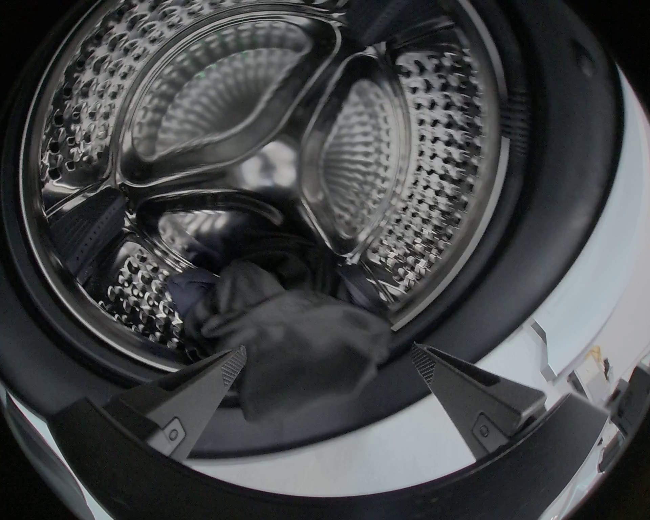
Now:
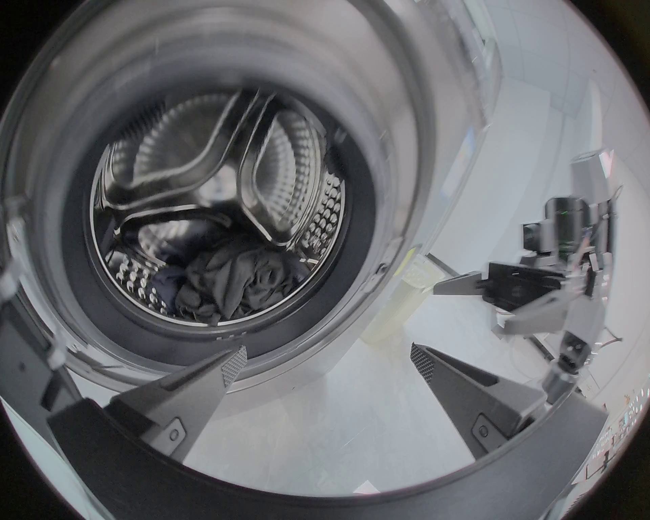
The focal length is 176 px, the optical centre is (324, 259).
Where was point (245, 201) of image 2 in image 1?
[305, 192]
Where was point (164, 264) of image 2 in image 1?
[189, 265]
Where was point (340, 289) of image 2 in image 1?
[461, 347]
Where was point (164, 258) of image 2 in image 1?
[189, 257]
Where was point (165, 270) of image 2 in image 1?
[189, 273]
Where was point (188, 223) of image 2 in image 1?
[227, 216]
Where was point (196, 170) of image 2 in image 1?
[240, 140]
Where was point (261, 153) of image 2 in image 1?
[333, 130]
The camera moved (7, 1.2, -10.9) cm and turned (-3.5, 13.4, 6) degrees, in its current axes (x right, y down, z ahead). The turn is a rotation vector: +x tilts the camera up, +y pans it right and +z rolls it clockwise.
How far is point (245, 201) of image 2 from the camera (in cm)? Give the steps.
In image 1: (305, 192)
Lens distortion: too large to triangulate
Depth ≈ 34.7 cm
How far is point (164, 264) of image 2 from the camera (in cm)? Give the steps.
In image 1: (189, 265)
Lens distortion: too large to triangulate
Depth ≈ 32.9 cm
